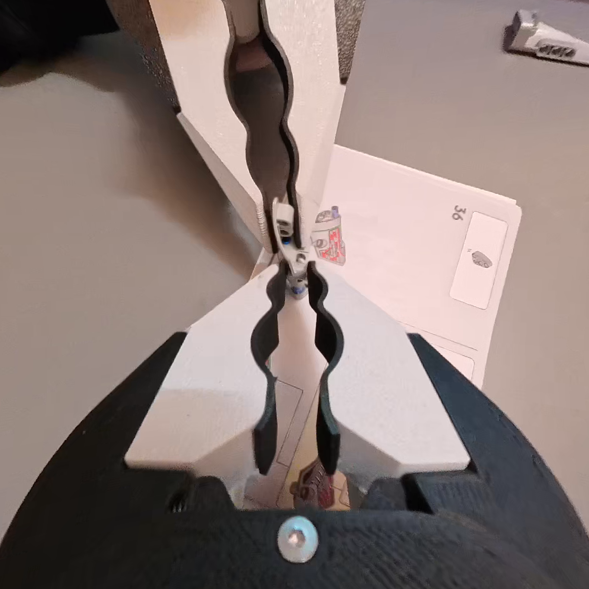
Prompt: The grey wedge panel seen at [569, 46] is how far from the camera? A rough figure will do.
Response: Estimated at 220 mm.

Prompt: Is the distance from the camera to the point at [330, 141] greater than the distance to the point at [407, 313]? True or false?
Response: False

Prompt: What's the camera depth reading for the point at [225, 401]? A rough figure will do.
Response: It's 75 mm away.

